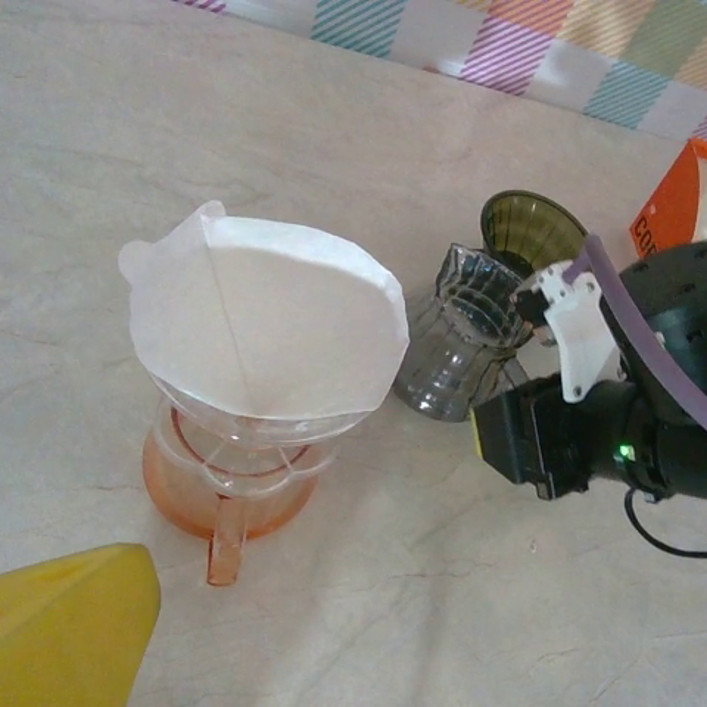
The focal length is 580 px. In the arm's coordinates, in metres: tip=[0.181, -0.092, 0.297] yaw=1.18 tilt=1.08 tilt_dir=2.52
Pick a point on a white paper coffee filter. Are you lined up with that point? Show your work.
White paper coffee filter: at (270, 320)
Going straight down, the gripper lands at: (242, 687)
Offset right in the picture: about -0.028 m (measured parallel to the ground, though from here the point appears right of the landing spot)
Offset up in the picture: about 0.126 m
Picture right, in the arm's axes = (cos(yaw), sin(yaw)) = (cos(1.18), sin(1.18)) = (0.381, 0.925)
Picture up, in the arm's axes = (-sin(yaw), cos(yaw)) = (-0.925, 0.381)
Move = offset right * picture right + offset up * picture up = -0.028 * (0.381, 0.925) + 0.126 * (-0.925, 0.381) = (-0.127, 0.022) m
New position = tip + move = (0.181, -0.092) + (-0.127, 0.022) = (0.054, -0.070) m
Distance to move = sqrt((-0.127)^2 + 0.022^2) = 0.129 m
Lined up (within 0.02 m)? 0.129 >= 0.02, so no
